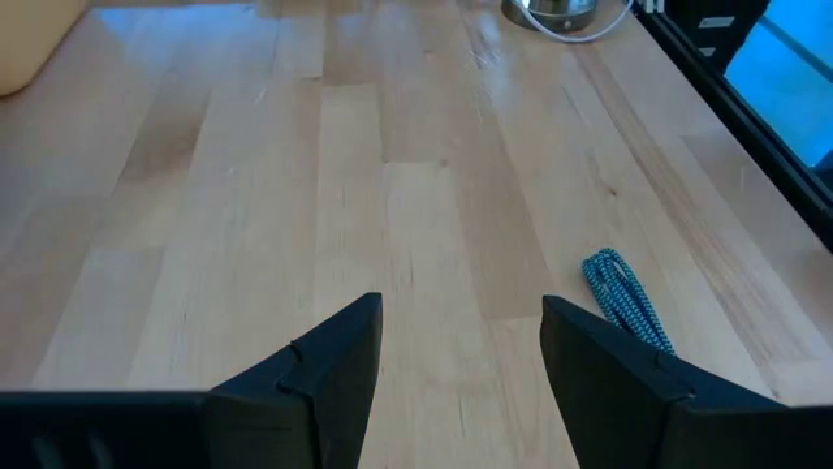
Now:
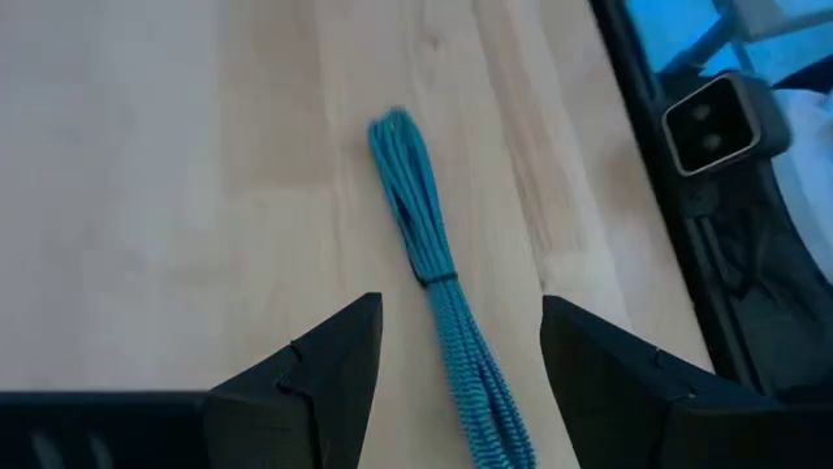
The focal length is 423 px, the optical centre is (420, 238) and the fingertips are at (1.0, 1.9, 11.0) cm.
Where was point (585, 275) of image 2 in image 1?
[817, 380]
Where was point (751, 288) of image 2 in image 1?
out of view
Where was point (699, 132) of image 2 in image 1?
out of view
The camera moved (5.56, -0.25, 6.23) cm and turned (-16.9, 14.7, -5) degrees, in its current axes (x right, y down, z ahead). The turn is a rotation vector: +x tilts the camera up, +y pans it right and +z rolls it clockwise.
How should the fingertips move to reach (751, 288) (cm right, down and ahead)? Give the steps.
Match in image 1: out of view, so can't triangulate
Depth by eye ≈ 23.6 cm
Right of the camera ≈ 18.8 cm
Down from the camera ≈ 2.8 cm
Offset = (right, down, depth) − fingertips = (18.8, 2.8, 23.6) − (1.0, 1.9, 11.0) = (17.8, 0.9, 12.6) cm
Would the fingertips close on that exact spot? no
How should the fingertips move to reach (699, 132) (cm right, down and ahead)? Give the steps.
Match in image 1: out of view, so can't triangulate
Depth by eye ≈ 22.7 cm
Right of the camera ≈ 15.2 cm
Down from the camera ≈ -5.8 cm
Offset = (right, down, depth) − fingertips = (15.2, -5.8, 22.7) − (1.0, 1.9, 11.0) = (14.2, -7.7, 11.7) cm
Would the fingertips close on that exact spot? no
